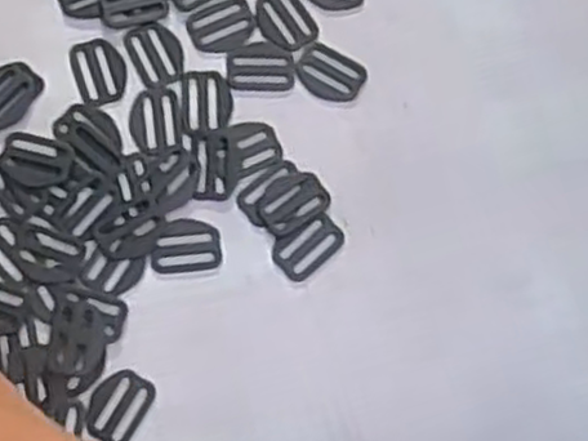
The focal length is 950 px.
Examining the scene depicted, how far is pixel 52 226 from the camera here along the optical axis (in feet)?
1.380

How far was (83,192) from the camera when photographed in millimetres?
425

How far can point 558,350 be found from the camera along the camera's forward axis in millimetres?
442

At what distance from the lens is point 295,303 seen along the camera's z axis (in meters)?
0.433

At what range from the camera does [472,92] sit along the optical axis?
18.19 inches

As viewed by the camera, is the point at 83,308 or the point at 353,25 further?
the point at 353,25

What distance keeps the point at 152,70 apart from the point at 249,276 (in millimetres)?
108

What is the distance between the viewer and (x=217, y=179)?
43.7 centimetres

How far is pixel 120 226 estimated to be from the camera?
0.423m

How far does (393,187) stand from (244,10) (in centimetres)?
11.1

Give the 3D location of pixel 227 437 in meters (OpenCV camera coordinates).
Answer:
(-0.029, 0.095, 0.420)

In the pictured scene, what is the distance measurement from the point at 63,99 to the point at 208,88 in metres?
0.068

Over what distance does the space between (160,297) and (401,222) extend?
11.7cm

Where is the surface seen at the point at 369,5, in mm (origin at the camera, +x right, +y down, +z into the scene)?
(36, -104, 461)

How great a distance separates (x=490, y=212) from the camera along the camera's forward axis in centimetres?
45.1

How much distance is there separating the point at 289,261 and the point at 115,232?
3.16 inches

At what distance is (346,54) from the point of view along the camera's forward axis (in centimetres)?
45.5

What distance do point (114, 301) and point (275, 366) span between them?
7.8 cm

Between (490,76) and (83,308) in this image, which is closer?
(83,308)

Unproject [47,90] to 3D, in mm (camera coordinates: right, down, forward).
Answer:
(-115, -61, 432)

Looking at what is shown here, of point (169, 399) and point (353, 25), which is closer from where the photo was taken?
point (169, 399)
